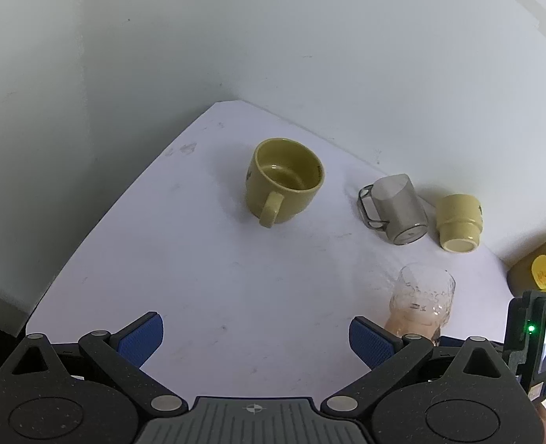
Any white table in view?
Yes.
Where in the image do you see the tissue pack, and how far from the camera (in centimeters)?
Not in frame.
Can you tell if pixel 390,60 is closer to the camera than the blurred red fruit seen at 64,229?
Blurred red fruit not found.
